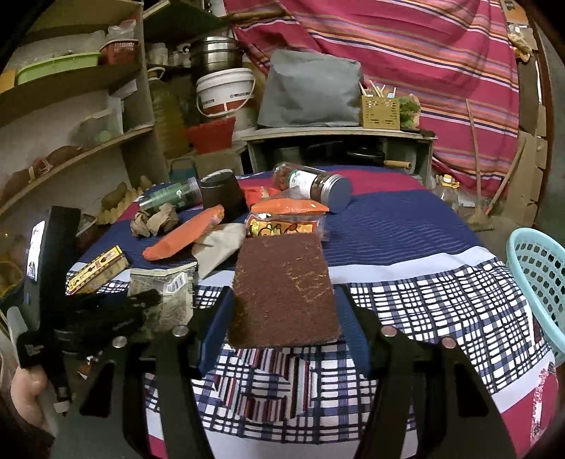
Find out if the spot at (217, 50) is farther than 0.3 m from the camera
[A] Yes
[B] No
A

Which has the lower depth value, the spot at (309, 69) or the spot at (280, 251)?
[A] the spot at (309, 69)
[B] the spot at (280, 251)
B

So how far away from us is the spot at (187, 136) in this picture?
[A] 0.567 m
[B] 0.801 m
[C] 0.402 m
B

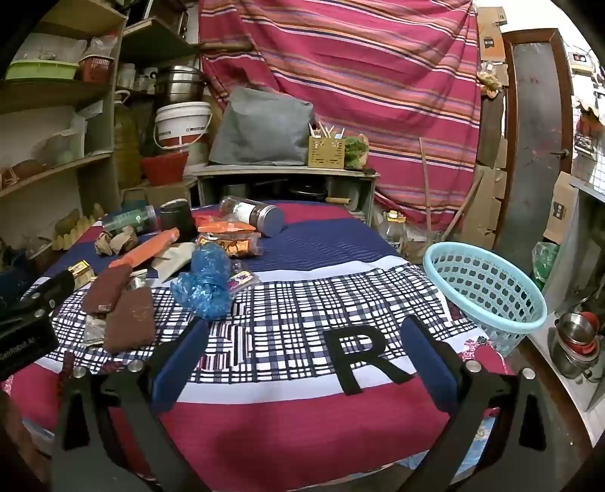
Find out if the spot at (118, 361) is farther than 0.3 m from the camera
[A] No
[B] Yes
A

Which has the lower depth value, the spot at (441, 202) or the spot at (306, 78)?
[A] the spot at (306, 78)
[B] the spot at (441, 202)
A

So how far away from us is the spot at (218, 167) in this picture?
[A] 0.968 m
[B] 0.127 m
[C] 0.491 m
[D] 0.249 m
A

